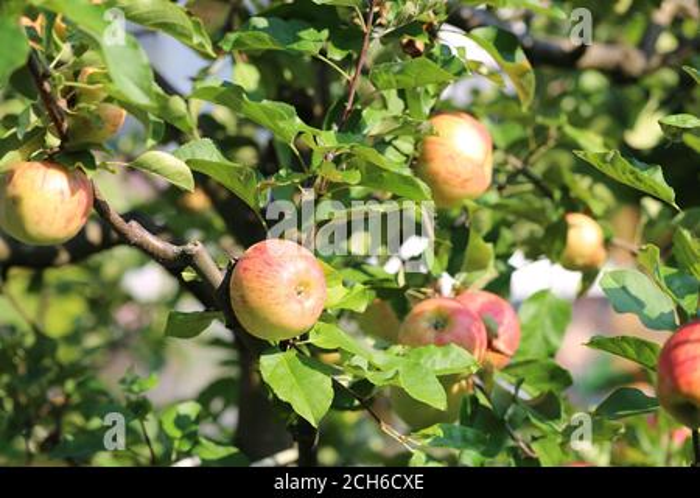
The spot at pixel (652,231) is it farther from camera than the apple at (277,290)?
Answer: yes
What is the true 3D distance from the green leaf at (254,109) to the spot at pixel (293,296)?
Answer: 13.2 centimetres
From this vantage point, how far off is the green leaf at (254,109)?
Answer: 114.7 centimetres
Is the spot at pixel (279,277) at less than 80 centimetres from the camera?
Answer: no
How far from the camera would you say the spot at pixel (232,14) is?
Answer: 151.0 centimetres
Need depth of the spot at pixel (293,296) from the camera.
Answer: 112.1 centimetres
